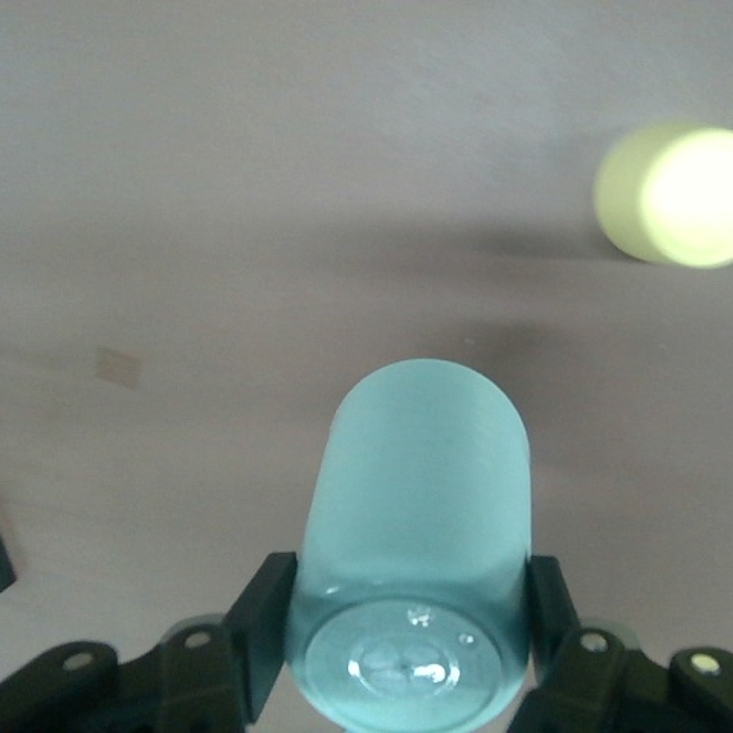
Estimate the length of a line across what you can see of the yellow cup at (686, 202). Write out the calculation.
Real size ≈ 5.9 cm
Edges: (679, 265), (695, 124)
Size in pixels = √((695 - 679)² + (265 - 124)²) = 142 px
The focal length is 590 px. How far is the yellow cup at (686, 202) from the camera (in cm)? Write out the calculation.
Depth = focal length × real size / size in pixels = 590 × 5.9 / 142 = 24.5 cm
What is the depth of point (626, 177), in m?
0.28
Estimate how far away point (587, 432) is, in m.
0.38
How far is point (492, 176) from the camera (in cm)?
33.1
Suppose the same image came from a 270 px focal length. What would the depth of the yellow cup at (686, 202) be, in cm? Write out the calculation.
Depth = focal length × real size / size in pixels = 270 × 5.9 / 142 = 11.2 cm
